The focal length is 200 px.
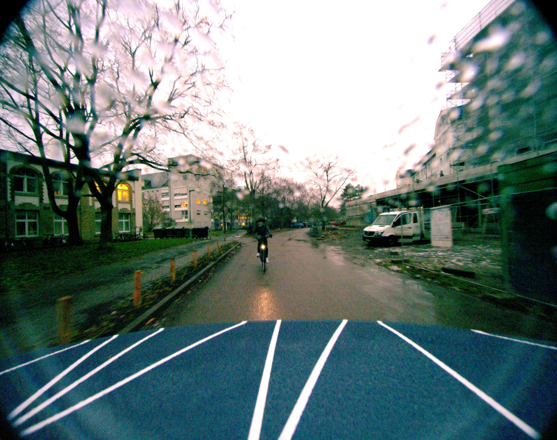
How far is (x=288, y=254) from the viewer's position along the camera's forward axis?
35.0 ft

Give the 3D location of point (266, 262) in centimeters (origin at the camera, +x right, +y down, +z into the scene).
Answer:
(-47, 144, 708)

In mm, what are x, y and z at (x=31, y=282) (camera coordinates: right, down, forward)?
(-7050, 1716, 5552)

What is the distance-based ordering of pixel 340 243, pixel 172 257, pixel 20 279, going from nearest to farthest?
1. pixel 20 279
2. pixel 172 257
3. pixel 340 243

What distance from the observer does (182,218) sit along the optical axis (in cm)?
5179

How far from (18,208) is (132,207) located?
8473mm

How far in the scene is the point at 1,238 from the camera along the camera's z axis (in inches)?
583

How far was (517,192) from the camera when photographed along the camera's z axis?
442 cm

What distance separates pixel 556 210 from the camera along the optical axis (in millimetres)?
2950

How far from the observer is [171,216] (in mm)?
52783

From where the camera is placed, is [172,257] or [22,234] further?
[22,234]

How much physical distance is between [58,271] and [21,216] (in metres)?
19.9

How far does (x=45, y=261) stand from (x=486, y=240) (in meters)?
15.7

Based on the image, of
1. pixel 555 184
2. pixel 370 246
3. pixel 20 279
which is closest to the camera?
pixel 555 184

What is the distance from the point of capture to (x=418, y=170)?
6363cm

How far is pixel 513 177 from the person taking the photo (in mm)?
4484

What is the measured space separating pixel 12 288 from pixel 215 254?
607cm

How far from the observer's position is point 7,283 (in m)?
5.61

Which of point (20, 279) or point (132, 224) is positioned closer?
point (20, 279)

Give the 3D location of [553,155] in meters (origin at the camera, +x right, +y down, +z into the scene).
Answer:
(17.95, -4.39, 12.82)

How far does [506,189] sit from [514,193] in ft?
0.84

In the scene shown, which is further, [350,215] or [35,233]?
[350,215]

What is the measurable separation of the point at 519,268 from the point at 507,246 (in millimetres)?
410
